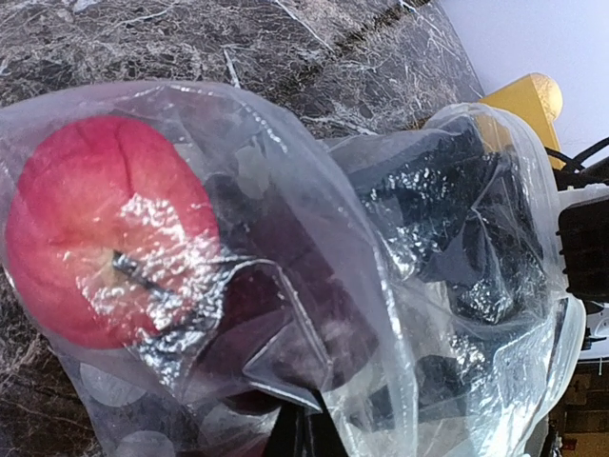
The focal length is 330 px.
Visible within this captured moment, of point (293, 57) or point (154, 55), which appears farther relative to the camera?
point (293, 57)

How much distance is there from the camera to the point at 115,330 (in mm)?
90

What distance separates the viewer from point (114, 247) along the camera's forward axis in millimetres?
89

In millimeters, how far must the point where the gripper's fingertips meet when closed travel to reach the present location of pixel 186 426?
67

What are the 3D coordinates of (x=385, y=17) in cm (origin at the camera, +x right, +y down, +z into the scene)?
(10.8, -25.5, 32.6)

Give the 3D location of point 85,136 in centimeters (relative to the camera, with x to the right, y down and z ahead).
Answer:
(-6.8, -3.0, 8.7)

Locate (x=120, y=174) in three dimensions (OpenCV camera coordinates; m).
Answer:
(-0.054, -0.017, 0.090)

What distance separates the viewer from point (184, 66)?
152mm

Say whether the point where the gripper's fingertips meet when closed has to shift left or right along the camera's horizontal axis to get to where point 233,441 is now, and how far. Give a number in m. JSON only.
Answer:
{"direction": "left", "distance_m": 0.030}

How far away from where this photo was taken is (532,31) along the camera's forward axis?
497 millimetres

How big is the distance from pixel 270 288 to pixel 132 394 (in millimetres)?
76

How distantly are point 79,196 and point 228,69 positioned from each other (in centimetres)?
12.2

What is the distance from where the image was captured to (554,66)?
489mm

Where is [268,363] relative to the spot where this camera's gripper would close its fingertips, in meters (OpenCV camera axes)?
(-0.012, -0.010, 0.010)

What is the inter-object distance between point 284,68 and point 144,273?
16.5 centimetres

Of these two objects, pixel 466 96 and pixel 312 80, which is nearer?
pixel 312 80

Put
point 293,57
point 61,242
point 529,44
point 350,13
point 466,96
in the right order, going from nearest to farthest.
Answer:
1. point 61,242
2. point 293,57
3. point 350,13
4. point 466,96
5. point 529,44

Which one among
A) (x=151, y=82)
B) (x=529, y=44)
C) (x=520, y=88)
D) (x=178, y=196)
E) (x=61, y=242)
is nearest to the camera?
(x=61, y=242)

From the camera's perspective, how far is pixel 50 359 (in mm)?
93

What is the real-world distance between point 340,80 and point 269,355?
0.690 ft

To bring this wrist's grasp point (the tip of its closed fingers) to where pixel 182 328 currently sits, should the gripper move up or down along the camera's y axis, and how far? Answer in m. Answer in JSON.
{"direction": "up", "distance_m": 0.019}

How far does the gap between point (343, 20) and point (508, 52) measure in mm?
567

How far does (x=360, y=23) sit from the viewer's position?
11.08 inches

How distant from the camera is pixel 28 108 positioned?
99 mm

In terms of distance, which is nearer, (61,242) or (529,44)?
(61,242)

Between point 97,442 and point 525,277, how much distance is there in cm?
19.7

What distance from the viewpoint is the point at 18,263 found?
0.244ft
